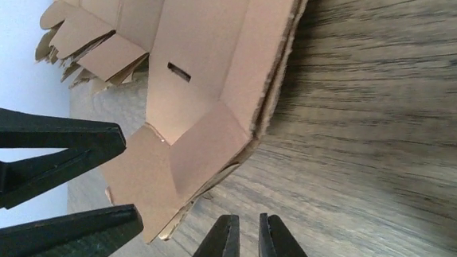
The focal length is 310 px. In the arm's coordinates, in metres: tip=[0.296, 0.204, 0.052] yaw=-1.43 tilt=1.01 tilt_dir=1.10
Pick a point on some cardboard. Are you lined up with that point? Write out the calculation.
Cardboard: at (210, 1)
Where the gripper would land, going straight down: (333, 214)
Error right in the image ≈ -0.072 m
Error up in the image ≈ 0.109 m
Image right, in the arm's axes = (cos(yaw), sin(yaw)) = (cos(-1.43), sin(-1.43)) = (0.140, -0.990)
Image up, in the arm's axes = (-sin(yaw), cos(yaw)) = (0.990, 0.140)
Move = error right * image right + error up * image up = -0.072 * (0.140, -0.990) + 0.109 * (0.990, 0.140) = (0.098, 0.087) m
New position = tip + move = (0.296, 0.204) + (0.098, 0.087) = (0.394, 0.291) m
Length of the move = sqrt(0.098^2 + 0.087^2) = 0.131 m
Lined up (within 0.02 m)? 0.131 >= 0.02, so no
